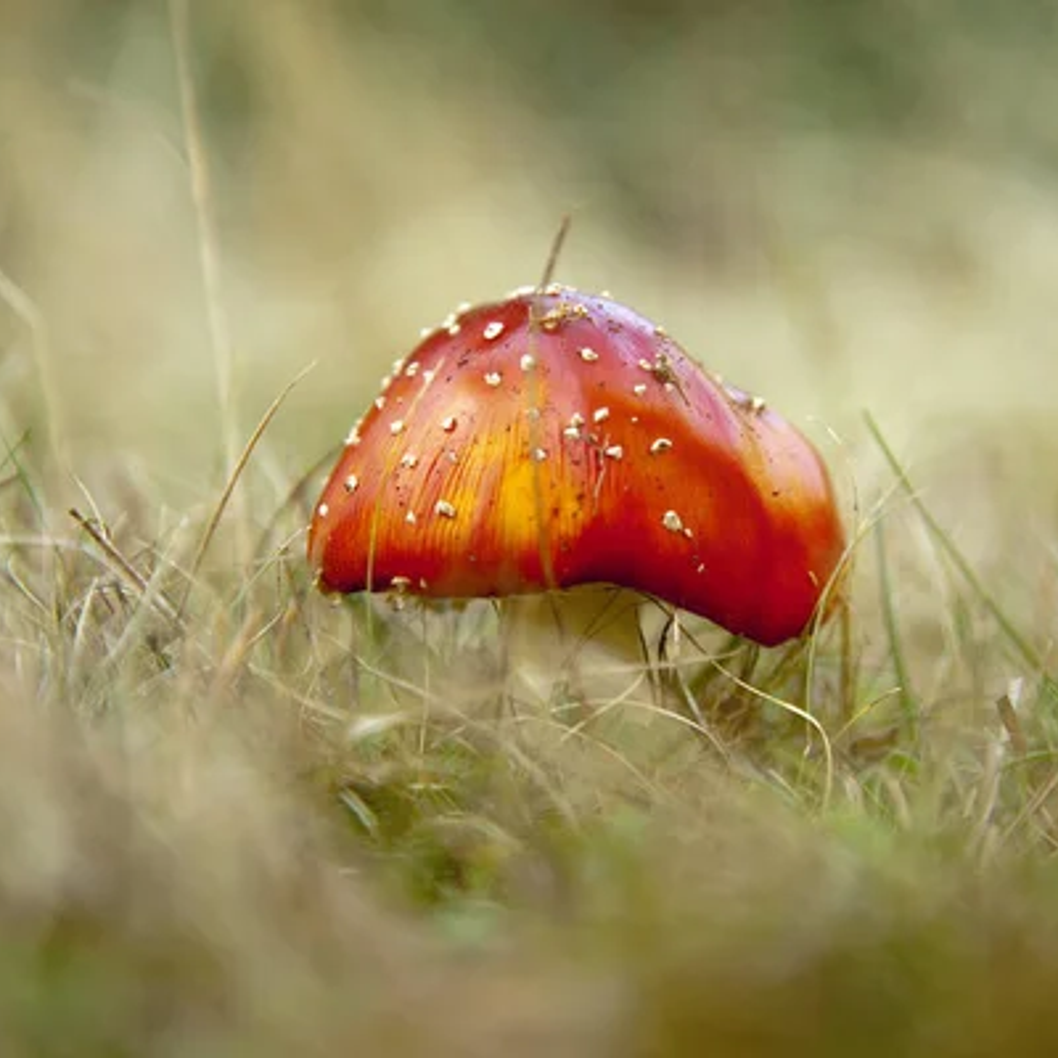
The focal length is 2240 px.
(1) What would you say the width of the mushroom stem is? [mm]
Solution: 23 millimeters
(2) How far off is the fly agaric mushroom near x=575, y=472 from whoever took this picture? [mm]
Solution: 328 millimeters
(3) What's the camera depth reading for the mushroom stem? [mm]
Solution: 368 millimeters
